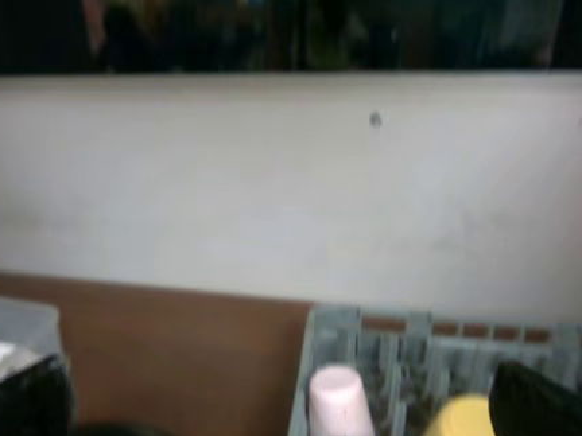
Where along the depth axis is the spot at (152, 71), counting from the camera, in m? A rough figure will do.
0.67
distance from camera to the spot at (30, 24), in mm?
677
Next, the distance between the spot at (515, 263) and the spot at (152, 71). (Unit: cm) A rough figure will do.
65
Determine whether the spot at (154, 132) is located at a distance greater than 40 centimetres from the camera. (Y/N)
Y
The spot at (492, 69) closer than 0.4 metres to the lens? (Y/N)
N
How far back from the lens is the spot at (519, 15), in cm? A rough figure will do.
55
